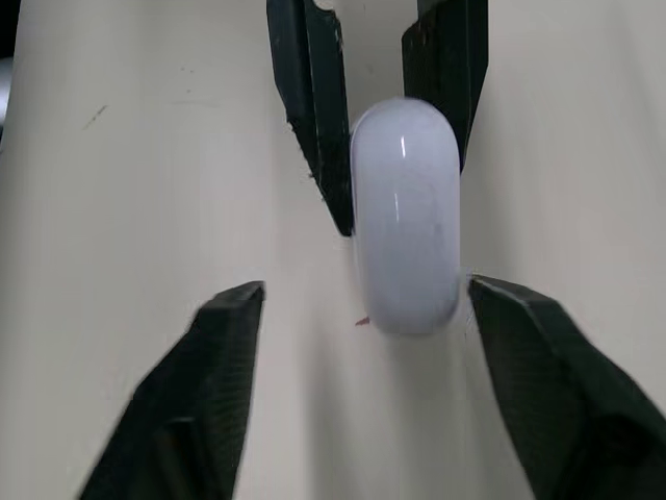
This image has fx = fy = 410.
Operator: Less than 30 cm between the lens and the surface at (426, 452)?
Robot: yes
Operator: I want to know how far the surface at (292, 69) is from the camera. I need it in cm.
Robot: 8.9
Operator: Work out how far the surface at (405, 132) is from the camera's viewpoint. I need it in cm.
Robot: 8.3
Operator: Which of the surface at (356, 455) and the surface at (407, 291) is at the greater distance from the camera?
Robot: surface at (356, 455)
